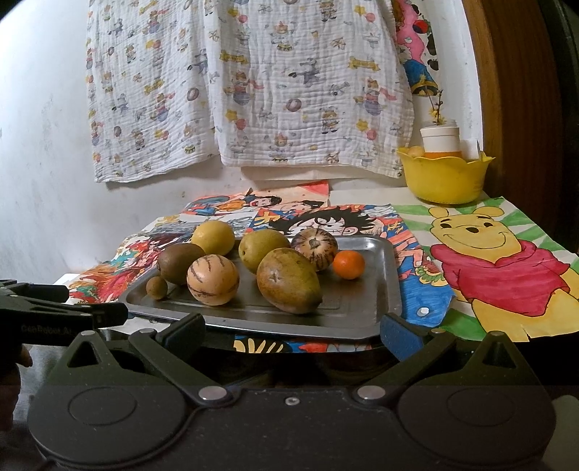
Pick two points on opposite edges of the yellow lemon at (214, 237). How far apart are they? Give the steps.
Real size ≈ 6.2 cm
Endpoints: (192, 235), (235, 239)
Size in the image = √((235 − 192)² + (239 − 235)²) = 43 px
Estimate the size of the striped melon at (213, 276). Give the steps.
Real size ≈ 5.1 cm
Endpoints: (205, 304), (220, 255)
Size in the image = √((220 − 205)² + (304 − 255)²) = 51 px
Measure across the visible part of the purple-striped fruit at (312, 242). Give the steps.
Real size ≈ 4.9 cm
Endpoints: (301, 231), (332, 261)
Size in the image = √((332 − 301)² + (261 − 231)²) = 43 px
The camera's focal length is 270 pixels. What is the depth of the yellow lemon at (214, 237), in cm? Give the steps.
Distance from the camera = focal length × real size / size in the image = 270 × 6.2 / 43 = 38.9 cm
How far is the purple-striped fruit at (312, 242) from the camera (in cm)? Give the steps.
Distance from the camera = focal length × real size / size in the image = 270 × 4.9 / 43 = 30.8 cm
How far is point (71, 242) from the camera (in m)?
0.931
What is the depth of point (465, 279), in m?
0.246
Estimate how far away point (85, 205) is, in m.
0.825
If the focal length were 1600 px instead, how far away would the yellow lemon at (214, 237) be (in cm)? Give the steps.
Distance from the camera = focal length × real size / size in the image = 1600 × 6.2 / 43 = 230.7 cm
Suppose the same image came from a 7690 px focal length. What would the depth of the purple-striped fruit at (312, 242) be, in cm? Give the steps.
Distance from the camera = focal length × real size / size in the image = 7690 × 4.9 / 43 = 876.3 cm
